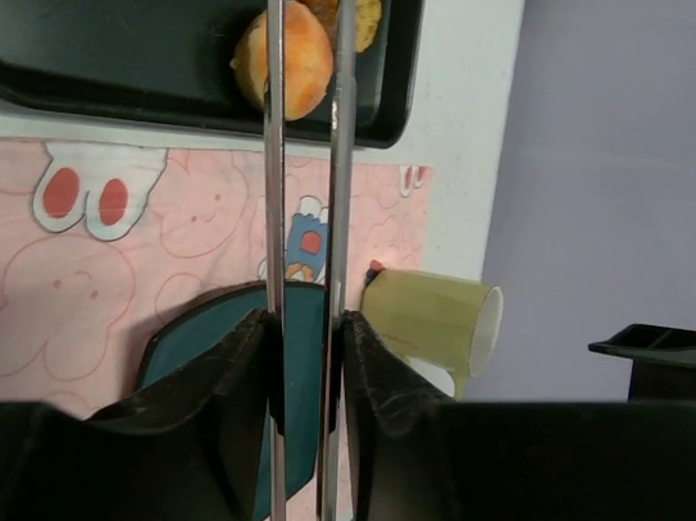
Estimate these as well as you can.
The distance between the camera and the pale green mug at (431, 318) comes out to 428 millimeters.
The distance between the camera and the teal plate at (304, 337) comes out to 368 millimeters.
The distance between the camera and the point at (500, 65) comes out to 671 millimeters.
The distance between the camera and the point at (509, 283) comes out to 816 millimeters.
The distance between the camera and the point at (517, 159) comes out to 788 millimeters.
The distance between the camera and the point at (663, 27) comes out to 675 millimeters.
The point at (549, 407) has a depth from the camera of 35 millimeters.
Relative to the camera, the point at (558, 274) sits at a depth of 777 millimeters.
